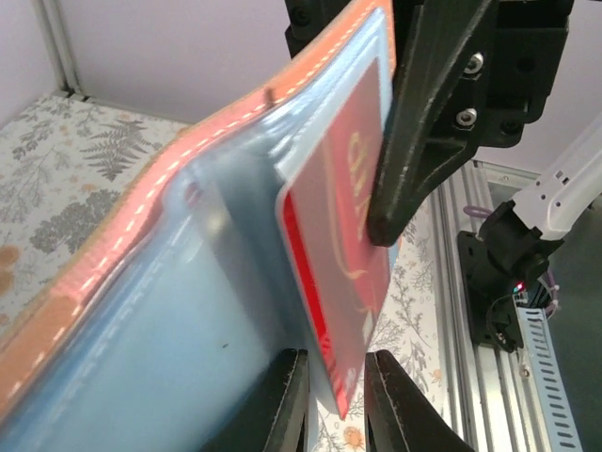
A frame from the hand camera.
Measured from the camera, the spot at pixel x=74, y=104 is 73.9cm away.
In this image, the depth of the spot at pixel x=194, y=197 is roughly 6.2cm.
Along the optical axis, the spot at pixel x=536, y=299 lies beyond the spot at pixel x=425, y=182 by 44.2cm.
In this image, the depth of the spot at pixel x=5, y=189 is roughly 59.2cm.
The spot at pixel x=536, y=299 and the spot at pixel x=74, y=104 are 82.7cm apart.
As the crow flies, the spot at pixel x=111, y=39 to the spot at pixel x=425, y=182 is 77.8cm.
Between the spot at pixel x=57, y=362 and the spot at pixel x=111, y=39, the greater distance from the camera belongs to the spot at pixel x=111, y=39.
